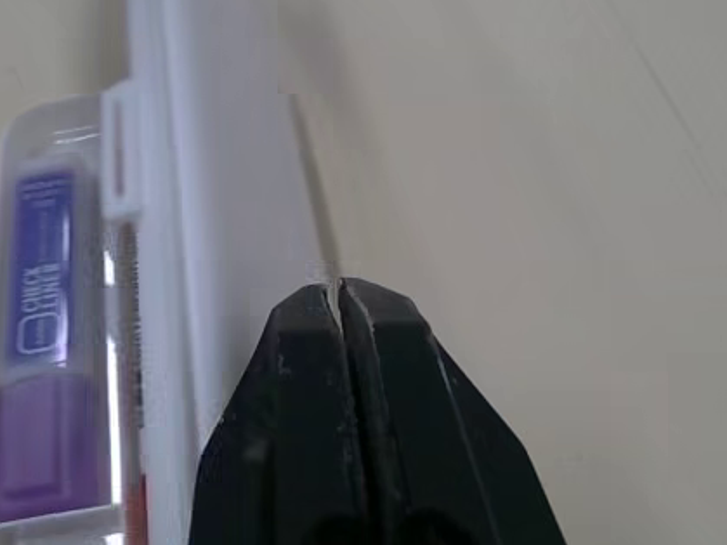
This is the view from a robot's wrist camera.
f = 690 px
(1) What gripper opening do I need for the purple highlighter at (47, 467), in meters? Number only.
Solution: 0.03
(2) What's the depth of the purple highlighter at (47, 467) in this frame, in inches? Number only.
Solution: 7
